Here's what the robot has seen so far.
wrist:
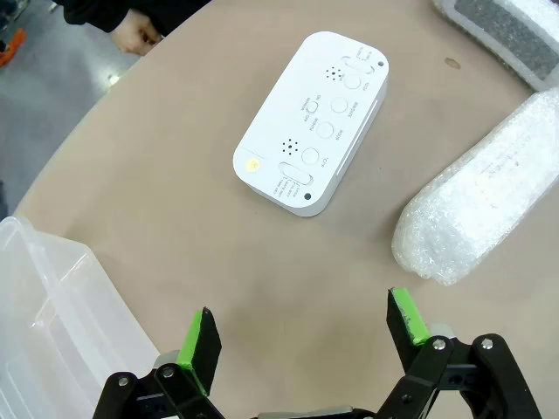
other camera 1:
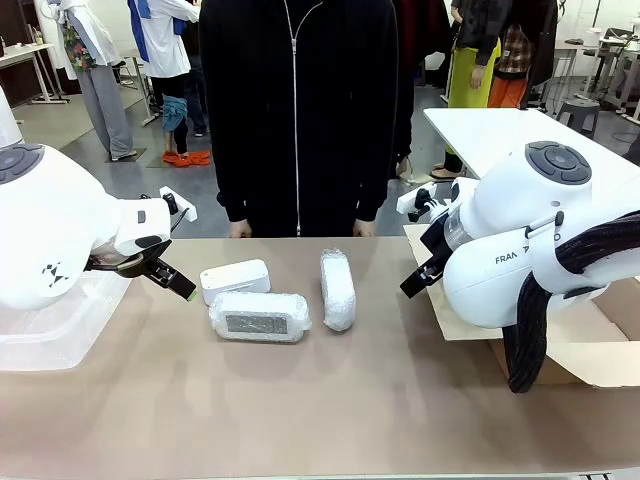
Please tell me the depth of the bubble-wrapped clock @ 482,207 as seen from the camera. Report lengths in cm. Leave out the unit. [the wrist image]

15.2

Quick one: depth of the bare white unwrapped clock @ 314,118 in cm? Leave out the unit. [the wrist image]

20.9

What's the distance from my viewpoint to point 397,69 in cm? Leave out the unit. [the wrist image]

24.8

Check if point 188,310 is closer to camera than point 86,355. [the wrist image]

nope

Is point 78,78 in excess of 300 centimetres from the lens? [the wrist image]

nope

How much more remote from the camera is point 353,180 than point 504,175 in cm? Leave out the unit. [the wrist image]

9.5

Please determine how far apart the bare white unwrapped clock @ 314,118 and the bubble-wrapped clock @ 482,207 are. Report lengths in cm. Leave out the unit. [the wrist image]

12.3

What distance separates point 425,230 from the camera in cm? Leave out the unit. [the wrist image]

16.1

